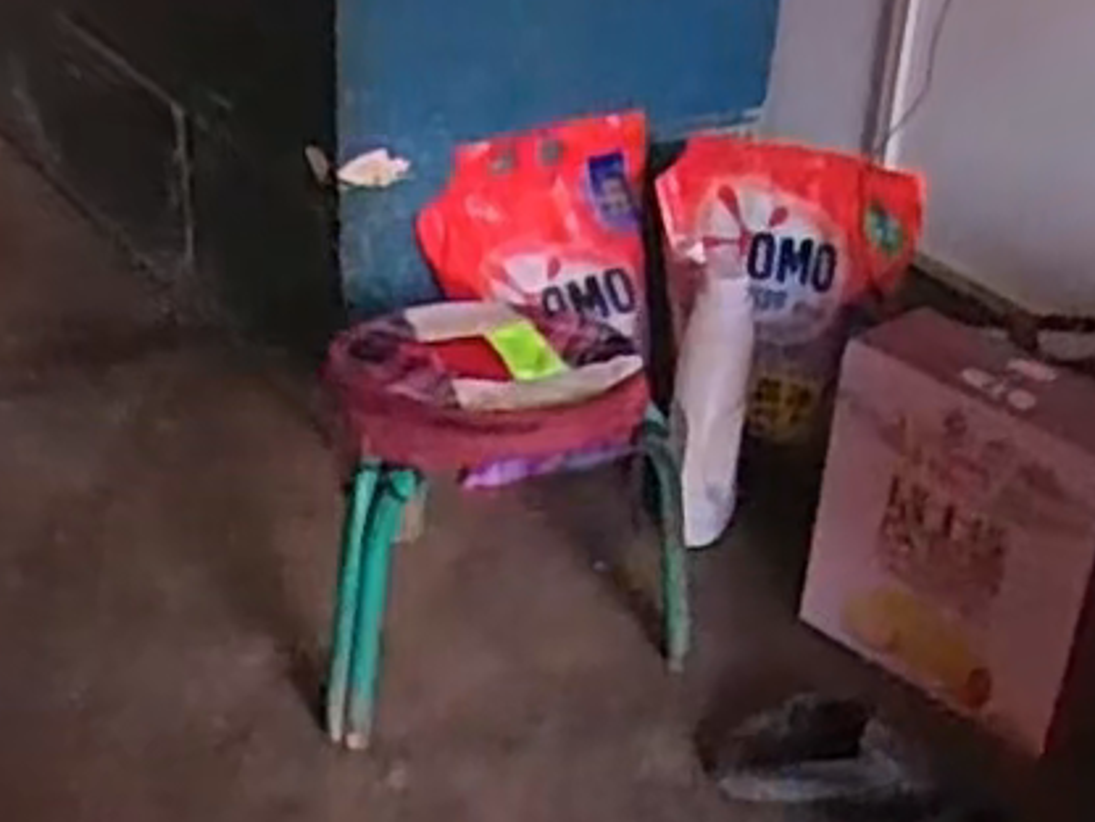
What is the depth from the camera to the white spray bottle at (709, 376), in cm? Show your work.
Opposite edges: (730, 242), (694, 549)
Actual span parallel to the image plane ≈ 32.0 cm
Apparent span = sqrt((730 - 694)^2 + (549 - 242)^2) = 309 px
Focal length ≈ 1720 px
Distance = focal length * actual span / apparent span = 1720 * 32.0 / 309 = 178.1 cm
